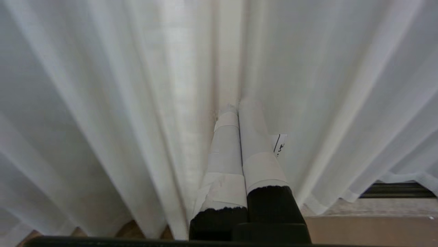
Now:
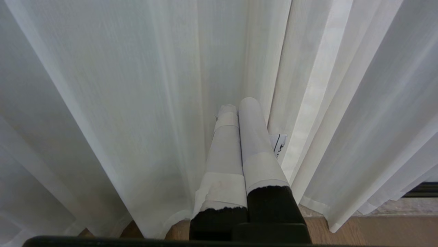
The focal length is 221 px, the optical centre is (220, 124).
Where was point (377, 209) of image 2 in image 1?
[331, 209]
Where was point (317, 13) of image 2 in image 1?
[151, 12]
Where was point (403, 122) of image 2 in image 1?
[321, 122]
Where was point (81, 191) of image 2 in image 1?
[13, 193]
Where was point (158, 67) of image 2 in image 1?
[45, 69]
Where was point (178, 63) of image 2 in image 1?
[63, 65]
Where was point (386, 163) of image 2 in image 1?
[312, 164]
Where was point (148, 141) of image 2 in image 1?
[67, 142]
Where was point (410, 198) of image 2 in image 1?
[367, 199]
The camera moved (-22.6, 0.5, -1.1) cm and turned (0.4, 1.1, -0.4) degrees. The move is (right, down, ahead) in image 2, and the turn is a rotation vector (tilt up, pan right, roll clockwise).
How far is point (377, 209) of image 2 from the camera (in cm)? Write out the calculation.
In image 1: (331, 209)
Lens distortion: small
Corrected for the turn = (331, 209) rotated by (-0.4, -1.1, 0.4) degrees = (325, 211)
Shift in x = 325 - 377 = -52 px
Pixels from centre = 325 - 220 = 105 px
Depth = (focal length * move right - pixels from centre * move ahead) / shift = (221 * (-22.6) - 105 * (-1.1)) / (-52) = (-4994.6 - (-115.5)) / (-52) = -4879.1 / (-52) = 93.8 cm
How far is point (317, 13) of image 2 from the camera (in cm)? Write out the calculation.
In image 1: (151, 12)
Lens distortion: small
Corrected for the turn = (151, 12) rotated by (-0.4, -1.1, 0.4) degrees = (147, 13)
Shift in x = 147 - 317 = -170 px
Pixels from centre = 147 - 220 = -73 px
Depth = (focal length * move right - pixels from centre * move ahead) / shift = (221 * (-22.6) - (-73) * (-1.1)) / (-170) = (-4994.6 - 80.3) / (-170) = -5074.9 / (-170) = 29.9 cm
